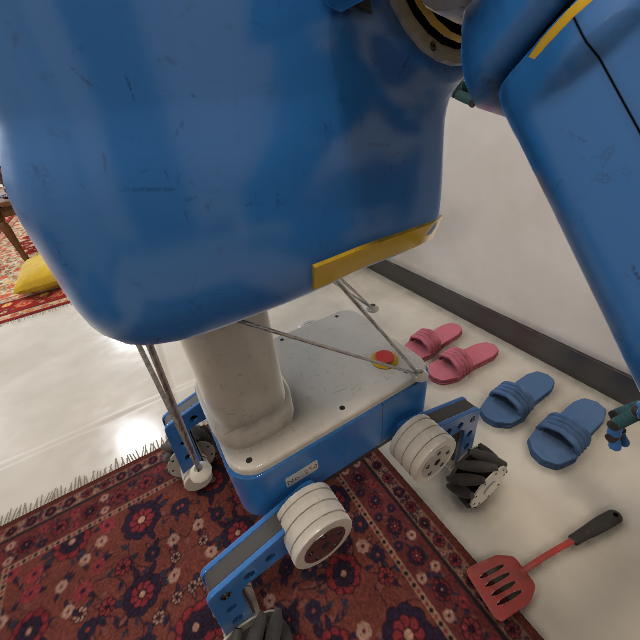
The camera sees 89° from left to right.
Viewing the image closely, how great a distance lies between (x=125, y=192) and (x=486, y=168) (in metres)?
1.005

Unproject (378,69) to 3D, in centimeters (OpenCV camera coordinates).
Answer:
(4.0, -17.0, 22.0)

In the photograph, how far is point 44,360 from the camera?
123.3 centimetres

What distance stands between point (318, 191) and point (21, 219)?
18.6 cm

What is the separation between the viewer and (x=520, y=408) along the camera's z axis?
79.6 centimetres

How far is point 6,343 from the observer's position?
1.358 metres

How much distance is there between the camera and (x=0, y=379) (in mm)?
1165

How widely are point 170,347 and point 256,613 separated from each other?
92.7 cm

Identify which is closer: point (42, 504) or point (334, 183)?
point (334, 183)

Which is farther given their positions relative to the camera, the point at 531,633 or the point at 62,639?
the point at 62,639

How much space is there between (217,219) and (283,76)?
9.5cm

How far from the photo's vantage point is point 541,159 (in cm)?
14.4

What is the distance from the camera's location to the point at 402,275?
1.390m

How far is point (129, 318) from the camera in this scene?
219 millimetres

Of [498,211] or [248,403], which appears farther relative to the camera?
[498,211]

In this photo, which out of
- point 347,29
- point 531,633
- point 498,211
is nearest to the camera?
point 347,29

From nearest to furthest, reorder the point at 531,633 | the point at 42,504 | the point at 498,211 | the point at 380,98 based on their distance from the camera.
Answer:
the point at 380,98 → the point at 531,633 → the point at 42,504 → the point at 498,211

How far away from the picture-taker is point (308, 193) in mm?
237

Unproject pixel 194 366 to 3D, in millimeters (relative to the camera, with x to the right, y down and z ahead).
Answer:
(-146, 54, 378)

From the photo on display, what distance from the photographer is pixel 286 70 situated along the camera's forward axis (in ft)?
0.647

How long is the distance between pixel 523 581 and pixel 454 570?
112 mm

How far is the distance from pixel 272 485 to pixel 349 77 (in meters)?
0.454

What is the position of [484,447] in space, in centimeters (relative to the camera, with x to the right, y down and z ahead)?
(33.5, 26.0, 66.0)
